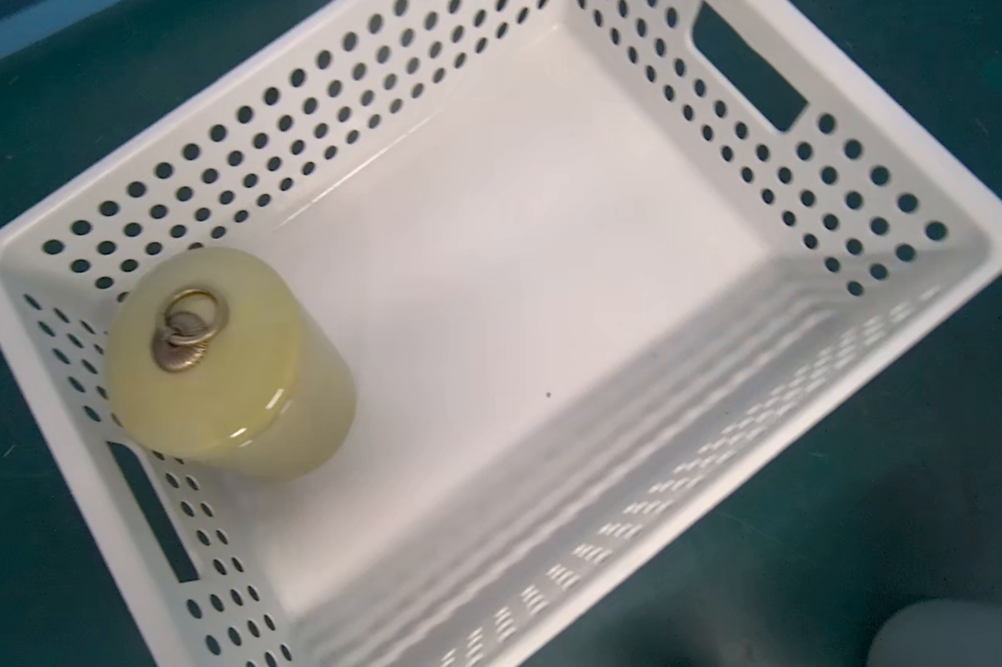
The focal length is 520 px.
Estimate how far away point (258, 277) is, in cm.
19.5
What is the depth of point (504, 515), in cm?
25.9
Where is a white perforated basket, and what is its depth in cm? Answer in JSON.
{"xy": [606, 280], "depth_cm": 27.8}
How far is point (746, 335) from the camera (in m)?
0.27
